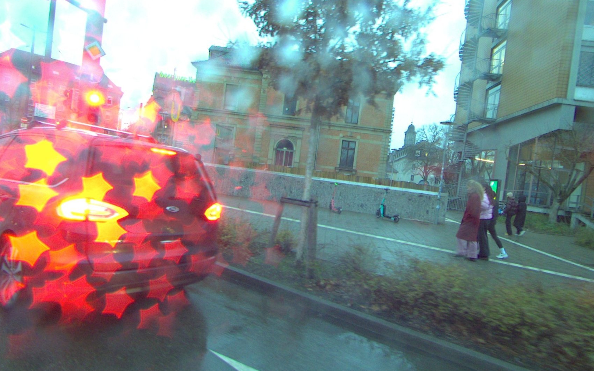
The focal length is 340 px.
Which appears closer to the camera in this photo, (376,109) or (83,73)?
(376,109)

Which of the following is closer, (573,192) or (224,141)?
(573,192)

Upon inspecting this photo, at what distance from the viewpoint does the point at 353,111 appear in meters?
6.05

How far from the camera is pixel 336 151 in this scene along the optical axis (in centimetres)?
3380

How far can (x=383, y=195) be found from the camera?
15.3 metres

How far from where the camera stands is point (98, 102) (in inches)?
410

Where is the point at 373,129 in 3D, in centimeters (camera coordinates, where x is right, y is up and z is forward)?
(748, 526, 3321)

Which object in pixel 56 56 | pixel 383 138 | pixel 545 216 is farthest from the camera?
pixel 383 138

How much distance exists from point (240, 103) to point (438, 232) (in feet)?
88.2

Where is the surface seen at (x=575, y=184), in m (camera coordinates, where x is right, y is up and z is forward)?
(16.15, 0.08, 19.37)

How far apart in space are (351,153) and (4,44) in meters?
32.8

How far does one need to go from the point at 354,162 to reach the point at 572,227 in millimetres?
18772

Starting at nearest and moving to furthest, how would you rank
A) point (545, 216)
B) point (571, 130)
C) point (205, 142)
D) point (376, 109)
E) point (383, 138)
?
point (376, 109) → point (571, 130) → point (545, 216) → point (205, 142) → point (383, 138)

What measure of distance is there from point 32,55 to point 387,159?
28.7 metres

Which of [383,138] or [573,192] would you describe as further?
[383,138]

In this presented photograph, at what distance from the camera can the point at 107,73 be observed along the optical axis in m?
10.3

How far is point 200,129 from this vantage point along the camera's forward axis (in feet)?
84.8

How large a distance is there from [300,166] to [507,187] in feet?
58.1

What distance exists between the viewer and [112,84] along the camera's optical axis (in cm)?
1044

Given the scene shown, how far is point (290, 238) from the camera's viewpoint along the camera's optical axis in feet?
21.8

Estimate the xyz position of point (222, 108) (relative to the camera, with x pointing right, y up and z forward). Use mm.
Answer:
(-7506, 7443, 34945)

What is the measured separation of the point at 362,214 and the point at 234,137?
22.6 m

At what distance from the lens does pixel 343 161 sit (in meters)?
34.0
